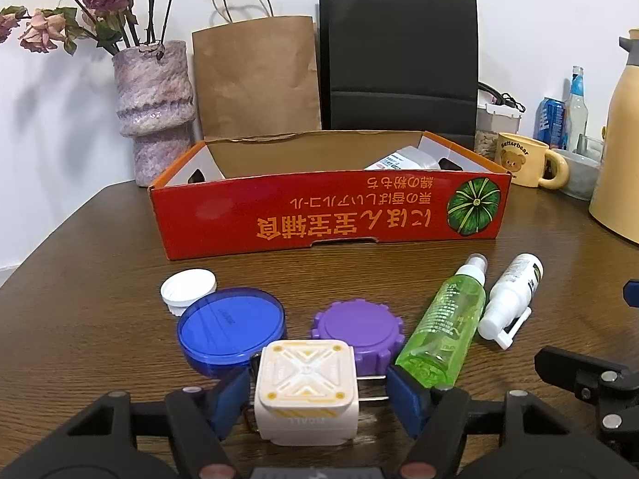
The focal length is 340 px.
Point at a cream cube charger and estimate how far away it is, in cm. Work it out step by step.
Location: (305, 391)
Opposite edges: (254, 393), (358, 393)
Span in the image = 358 - 254 = 104 px
True span ~ 4.1 cm
Distance from the camera = focal length * true span / span in the image = 340 * 4.1 / 104 = 13.4 cm
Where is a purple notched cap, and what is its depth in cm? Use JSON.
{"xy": [358, 326], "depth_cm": 19.0}
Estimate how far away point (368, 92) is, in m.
0.466
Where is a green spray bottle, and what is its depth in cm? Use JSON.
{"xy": [443, 322], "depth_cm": 16.9}
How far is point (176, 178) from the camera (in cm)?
30.9
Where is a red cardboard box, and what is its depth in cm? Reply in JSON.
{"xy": [330, 211], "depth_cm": 28.3}
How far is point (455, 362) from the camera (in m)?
0.154
